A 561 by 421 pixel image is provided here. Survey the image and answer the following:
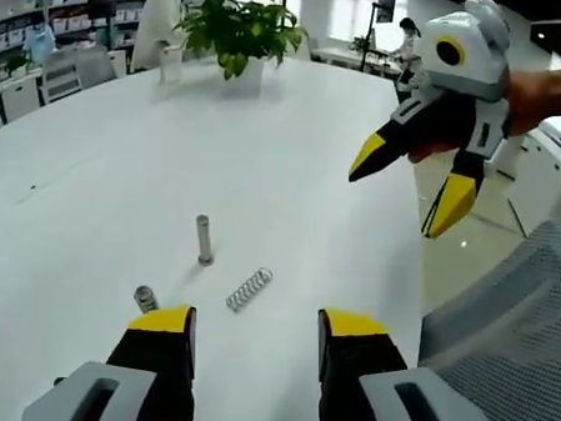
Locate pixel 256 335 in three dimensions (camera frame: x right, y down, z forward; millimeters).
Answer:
(-19, 109, 211)

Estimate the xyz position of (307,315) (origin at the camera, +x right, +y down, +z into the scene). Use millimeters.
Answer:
(26, 98, 232)

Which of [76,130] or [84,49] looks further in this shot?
[84,49]

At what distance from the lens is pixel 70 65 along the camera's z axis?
1.701 m

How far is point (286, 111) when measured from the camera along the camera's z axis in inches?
26.36

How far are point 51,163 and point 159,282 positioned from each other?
382 mm

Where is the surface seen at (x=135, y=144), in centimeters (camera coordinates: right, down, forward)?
(-28.0, -12.5, 44.5)

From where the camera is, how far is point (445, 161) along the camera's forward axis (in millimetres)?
2580

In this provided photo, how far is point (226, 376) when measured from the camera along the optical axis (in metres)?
0.178

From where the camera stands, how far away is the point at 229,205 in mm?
342

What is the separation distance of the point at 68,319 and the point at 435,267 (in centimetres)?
166.4

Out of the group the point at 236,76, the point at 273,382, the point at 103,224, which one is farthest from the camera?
the point at 236,76

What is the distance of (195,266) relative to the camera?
0.849 ft

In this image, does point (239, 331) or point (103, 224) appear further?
point (103, 224)

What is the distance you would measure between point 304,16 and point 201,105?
5138 millimetres

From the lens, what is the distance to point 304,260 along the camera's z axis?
28.5cm

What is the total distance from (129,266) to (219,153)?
26.8cm

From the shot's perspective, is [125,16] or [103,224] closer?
[103,224]

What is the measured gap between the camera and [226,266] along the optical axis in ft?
0.869

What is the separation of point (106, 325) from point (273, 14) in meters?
0.770

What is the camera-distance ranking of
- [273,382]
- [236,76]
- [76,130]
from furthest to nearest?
1. [236,76]
2. [76,130]
3. [273,382]

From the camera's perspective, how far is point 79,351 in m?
0.157

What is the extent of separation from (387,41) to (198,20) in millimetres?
2875
